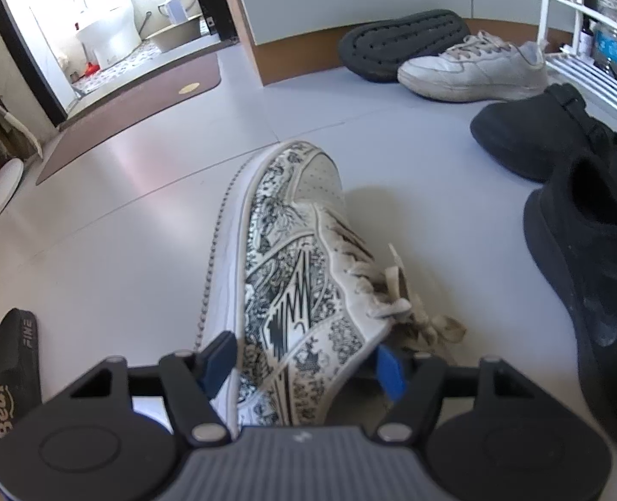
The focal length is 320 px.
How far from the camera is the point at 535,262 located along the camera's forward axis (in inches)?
9.77

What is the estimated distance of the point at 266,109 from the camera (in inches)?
19.40

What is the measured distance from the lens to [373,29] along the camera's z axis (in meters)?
0.451

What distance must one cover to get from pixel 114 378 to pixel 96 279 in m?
0.343

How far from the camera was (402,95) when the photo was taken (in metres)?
0.457

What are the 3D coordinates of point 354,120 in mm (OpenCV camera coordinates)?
(67, -187, 427)

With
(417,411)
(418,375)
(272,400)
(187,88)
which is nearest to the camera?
(417,411)

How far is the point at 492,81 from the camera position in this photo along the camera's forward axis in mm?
390

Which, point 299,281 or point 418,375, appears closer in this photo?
point 418,375

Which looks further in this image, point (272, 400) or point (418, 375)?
point (272, 400)

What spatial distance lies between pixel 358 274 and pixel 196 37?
59.76 inches

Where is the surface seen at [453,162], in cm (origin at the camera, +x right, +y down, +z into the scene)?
(17.7, -10.8, 34.6)

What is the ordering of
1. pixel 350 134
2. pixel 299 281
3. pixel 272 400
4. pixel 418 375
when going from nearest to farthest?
pixel 418 375 < pixel 272 400 < pixel 299 281 < pixel 350 134

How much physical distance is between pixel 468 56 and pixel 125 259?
567 mm

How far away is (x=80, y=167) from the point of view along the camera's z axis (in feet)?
1.817

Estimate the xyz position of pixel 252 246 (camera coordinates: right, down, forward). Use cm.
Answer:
(-3.0, -0.2, 16.8)

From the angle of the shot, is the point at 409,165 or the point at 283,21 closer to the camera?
the point at 409,165

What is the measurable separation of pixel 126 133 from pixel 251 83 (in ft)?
0.974

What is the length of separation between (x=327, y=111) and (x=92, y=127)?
2.272 feet

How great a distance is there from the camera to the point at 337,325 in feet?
0.429

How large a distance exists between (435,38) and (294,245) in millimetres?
542

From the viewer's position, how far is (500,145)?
0.301 metres

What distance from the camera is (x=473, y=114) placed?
40.3 centimetres
